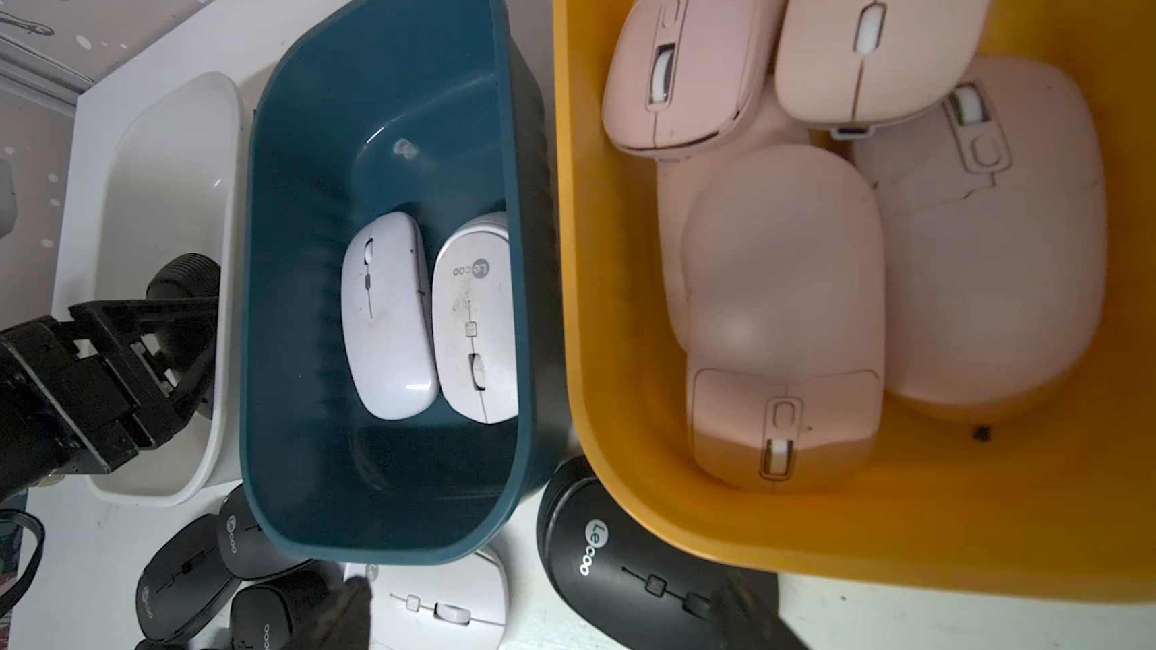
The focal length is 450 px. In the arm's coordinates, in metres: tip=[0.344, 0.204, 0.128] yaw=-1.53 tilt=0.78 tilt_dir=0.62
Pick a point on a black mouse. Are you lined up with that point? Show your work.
Black mouse: at (629, 580)
Where the gripper would land, going straight down: (654, 523)
Gap right in the picture: about -0.010 m
Gap up in the picture: about -0.020 m
Picture right, in the arm's axes = (cos(yaw), sin(yaw)) = (cos(-1.53), sin(-1.53)) = (0.041, -0.999)
Picture up, in the arm's axes = (-sin(yaw), cos(yaw)) = (0.999, 0.041)
Move = gap right * picture right + gap up * picture up = -0.010 * (0.041, -0.999) + (-0.020) * (0.999, 0.041) = (-0.020, 0.009) m
Goal = tip + move = (0.344, 0.204) + (-0.020, 0.009) = (0.324, 0.213) m
Distance to move = sqrt((-0.020)^2 + 0.009^2) = 0.022 m
Lined up (within 0.02 m)? 0.022 >= 0.02, so no
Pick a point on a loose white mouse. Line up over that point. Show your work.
Loose white mouse: at (441, 607)
Where the gripper would land, going straight down: (654, 523)
Gap right in the picture: about -0.101 m
Gap up in the picture: about -0.045 m
Picture right, in the arm's axes = (cos(yaw), sin(yaw)) = (cos(-1.53), sin(-1.53)) = (0.041, -0.999)
Picture up, in the arm's axes = (-sin(yaw), cos(yaw)) = (0.999, 0.041)
Move = gap right * picture right + gap up * picture up = -0.101 * (0.041, -0.999) + (-0.045) * (0.999, 0.041) = (-0.049, 0.099) m
Goal = tip + move = (0.344, 0.204) + (-0.049, 0.099) = (0.295, 0.303) m
Distance to move = sqrt((-0.049)^2 + 0.099^2) = 0.110 m
Lined up before moving (within 0.02 m)? 0.110 >= 0.02, so no
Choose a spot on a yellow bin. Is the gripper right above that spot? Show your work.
Yellow bin: at (882, 536)
Where the gripper would land, going straight down: (654, 523)
Gap right in the picture: about 0.067 m
Gap up in the picture: about 0.007 m (as if seen from straight overhead; perspective puts the point's pixel below the landing spot)
Picture right, in the arm's axes = (cos(yaw), sin(yaw)) = (cos(-1.53), sin(-1.53)) = (0.041, -0.999)
Picture up, in the arm's axes = (-sin(yaw), cos(yaw)) = (0.999, 0.041)
Move = gap right * picture right + gap up * picture up = 0.067 * (0.041, -0.999) + 0.007 * (0.999, 0.041) = (0.010, -0.067) m
Goal = tip + move = (0.344, 0.204) + (0.010, -0.067) = (0.354, 0.137) m
Distance to move = sqrt(0.010^2 + (-0.067)^2) = 0.068 m
Lined up (within 0.02 m)? 0.068 >= 0.02, so no
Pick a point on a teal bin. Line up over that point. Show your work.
Teal bin: at (390, 523)
Where the gripper would land, going straight down: (654, 523)
Gap right in the picture: about -0.119 m
Gap up in the picture: about -0.009 m
Picture right, in the arm's axes = (cos(yaw), sin(yaw)) = (cos(-1.53), sin(-1.53)) = (0.041, -0.999)
Picture up, in the arm's axes = (-sin(yaw), cos(yaw)) = (0.999, 0.041)
Move = gap right * picture right + gap up * picture up = -0.119 * (0.041, -0.999) + (-0.009) * (0.999, 0.041) = (-0.014, 0.119) m
Goal = tip + move = (0.344, 0.204) + (-0.014, 0.119) = (0.330, 0.323) m
Distance to move = sqrt((-0.014)^2 + 0.119^2) = 0.120 m
Lined up before moving (within 0.02 m)? 0.120 >= 0.02, so no
